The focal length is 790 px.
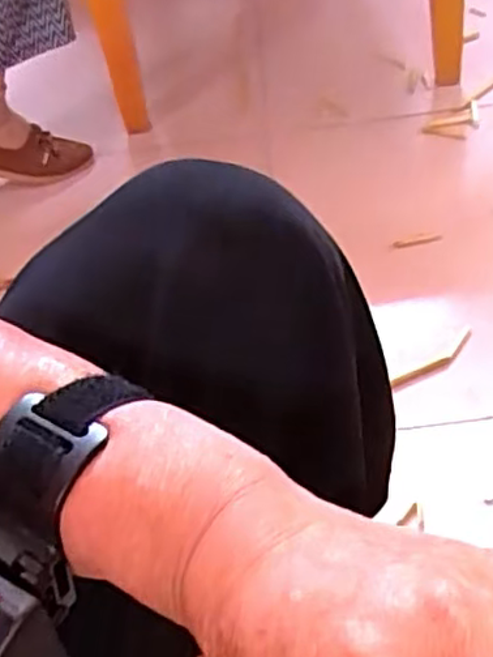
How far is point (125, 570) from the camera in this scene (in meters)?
0.254

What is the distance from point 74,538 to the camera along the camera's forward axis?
0.260 metres

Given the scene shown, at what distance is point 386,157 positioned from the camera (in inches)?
42.67

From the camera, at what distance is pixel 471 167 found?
106.3 centimetres

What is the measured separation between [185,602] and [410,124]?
102.2 cm

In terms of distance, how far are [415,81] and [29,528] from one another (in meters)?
1.087

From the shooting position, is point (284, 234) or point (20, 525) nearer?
point (20, 525)

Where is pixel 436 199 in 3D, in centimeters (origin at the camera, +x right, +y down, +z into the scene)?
(25.0, -17.0, 102.2)

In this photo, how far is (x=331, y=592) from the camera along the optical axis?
0.204 metres

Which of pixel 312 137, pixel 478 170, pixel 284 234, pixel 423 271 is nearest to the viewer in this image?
pixel 284 234

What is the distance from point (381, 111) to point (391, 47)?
0.969 ft

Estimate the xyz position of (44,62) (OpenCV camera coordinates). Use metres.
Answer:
(-0.286, -0.379, 1.129)

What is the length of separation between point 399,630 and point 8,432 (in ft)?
0.482

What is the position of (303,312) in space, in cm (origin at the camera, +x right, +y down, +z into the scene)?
(2.6, -0.7, 35.7)

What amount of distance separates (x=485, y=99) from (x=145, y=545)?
1.068 metres

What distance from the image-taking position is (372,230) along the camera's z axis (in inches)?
39.04

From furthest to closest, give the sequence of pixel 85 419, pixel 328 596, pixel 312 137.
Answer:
pixel 312 137, pixel 85 419, pixel 328 596

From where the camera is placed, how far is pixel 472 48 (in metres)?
1.291

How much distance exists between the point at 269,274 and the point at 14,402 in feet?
0.418

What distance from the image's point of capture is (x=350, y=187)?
40.89 inches

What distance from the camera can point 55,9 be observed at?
1097 mm

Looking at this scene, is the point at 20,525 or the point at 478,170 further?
the point at 478,170

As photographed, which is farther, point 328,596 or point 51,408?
point 51,408
